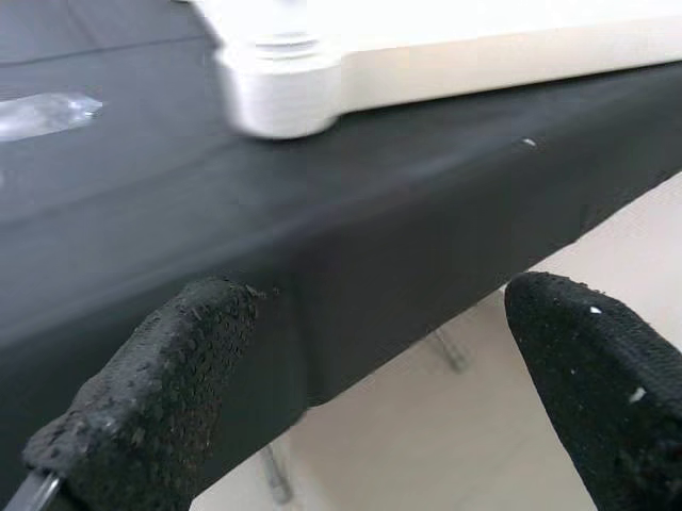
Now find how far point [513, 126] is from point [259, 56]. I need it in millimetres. 139
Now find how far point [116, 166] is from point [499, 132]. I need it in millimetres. 188
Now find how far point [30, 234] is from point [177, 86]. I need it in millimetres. 130
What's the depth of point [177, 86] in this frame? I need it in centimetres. 25
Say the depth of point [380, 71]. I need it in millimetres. 220
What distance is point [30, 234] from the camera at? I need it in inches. 6
